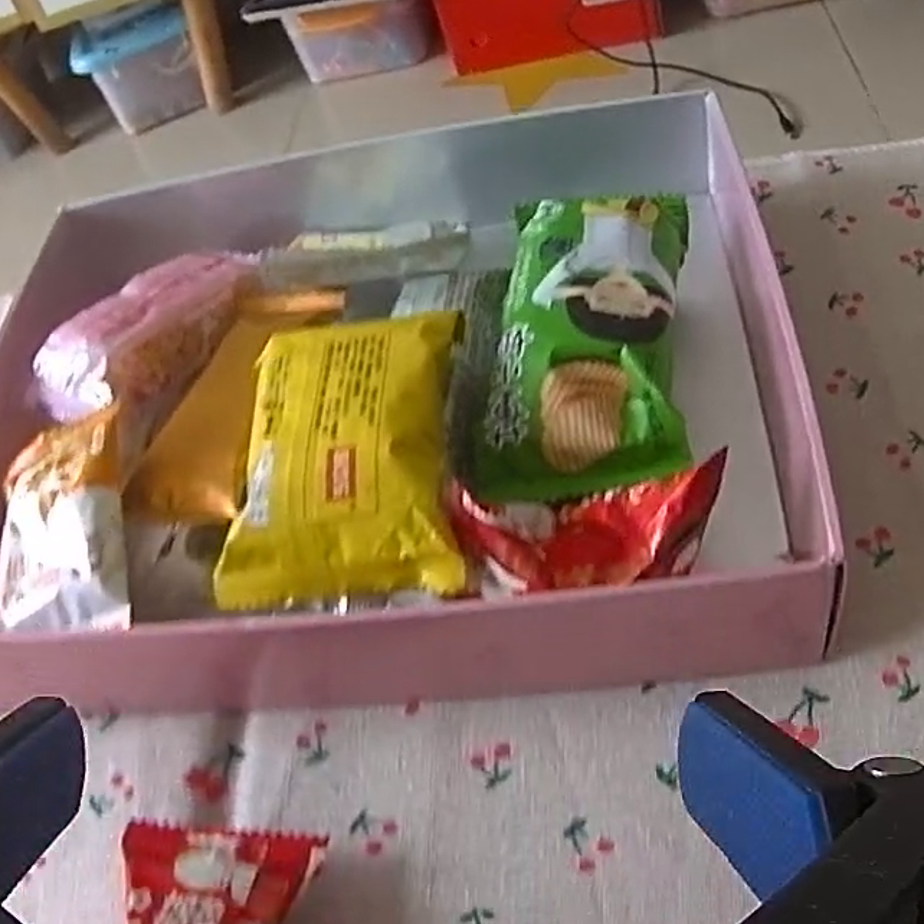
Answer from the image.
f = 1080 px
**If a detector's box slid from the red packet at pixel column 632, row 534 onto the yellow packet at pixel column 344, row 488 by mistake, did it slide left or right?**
Left

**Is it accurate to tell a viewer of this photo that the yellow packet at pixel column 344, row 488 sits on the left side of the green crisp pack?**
Yes

